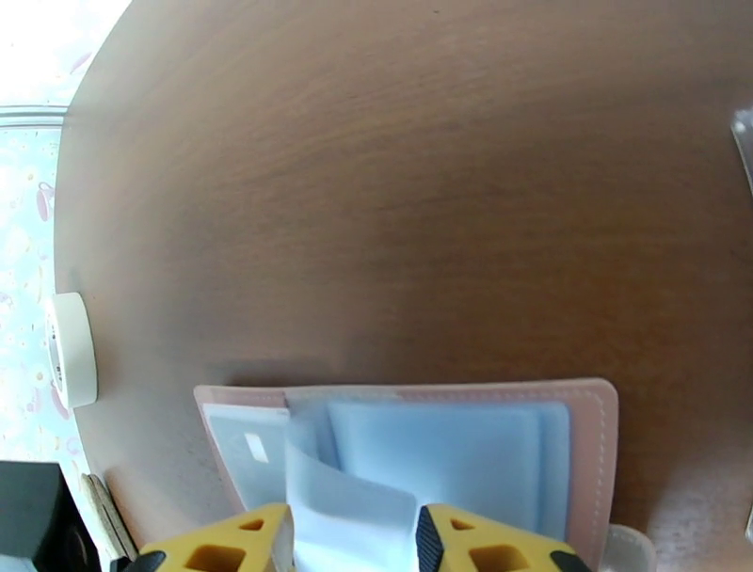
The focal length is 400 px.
Operator: From the wrist camera's view, on which side of the gripper, right or left, could another object sit without sharing the tape roll at (70, 351)'s side?
Robot: right
Operator: Which side of the gripper, from the camera's view, would a correct description put the tape roll at (70, 351) on, right or left?
Robot: left
Operator: Facing the same way as the lens, would the card holder at (594, 452) be off to your left or right?
Robot: right
